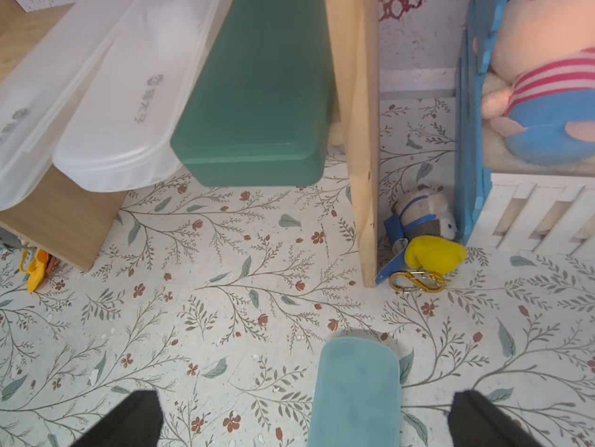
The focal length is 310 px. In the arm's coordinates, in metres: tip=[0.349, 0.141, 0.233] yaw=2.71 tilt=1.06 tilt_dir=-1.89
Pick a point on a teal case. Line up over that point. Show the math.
Teal case: pixel (350, 432)
Going straight down, the gripper lands at: (357, 439)
Error right in the picture ≈ -0.005 m
Error up in the picture ≈ 0.004 m
Picture right, in the arm's axes = (cos(yaw), sin(yaw)) = (cos(2.71), sin(2.71)) = (-0.908, 0.418)
Picture up, in the arm's axes = (-sin(yaw), cos(yaw)) = (-0.418, -0.908)
Move = error right * picture right + error up * picture up = -0.005 * (-0.908, 0.418) + 0.004 * (-0.418, -0.908) = (0.003, -0.006) m
Target = tip + move = (0.349, 0.141) + (0.003, -0.006) = (0.352, 0.135) m
Length of the move = sqrt(0.003^2 + (-0.006)^2) = 0.007 m
Lined up before the move (within 0.02 m)? 0.007 < 0.02, so yes
